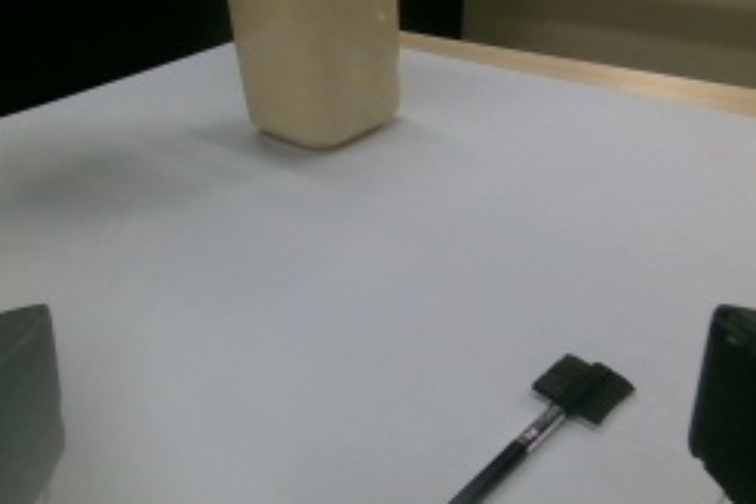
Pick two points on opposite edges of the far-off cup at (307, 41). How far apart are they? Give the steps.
True size: about 9.9 cm
Edge pixels: (236, 46), (399, 36)
Size in the image = sqrt((399 - 236)^2 + (46 - 36)^2) = 163 px
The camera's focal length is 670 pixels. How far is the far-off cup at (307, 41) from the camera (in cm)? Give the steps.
Distance from the camera = focal length * true size / size in the image = 670 * 9.9 / 163 = 40.7 cm
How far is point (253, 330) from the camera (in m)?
0.28
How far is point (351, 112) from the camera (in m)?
0.41
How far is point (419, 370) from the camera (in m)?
0.25
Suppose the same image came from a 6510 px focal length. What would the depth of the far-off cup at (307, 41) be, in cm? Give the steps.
Distance from the camera = focal length * true size / size in the image = 6510 * 9.9 / 163 = 395.4 cm
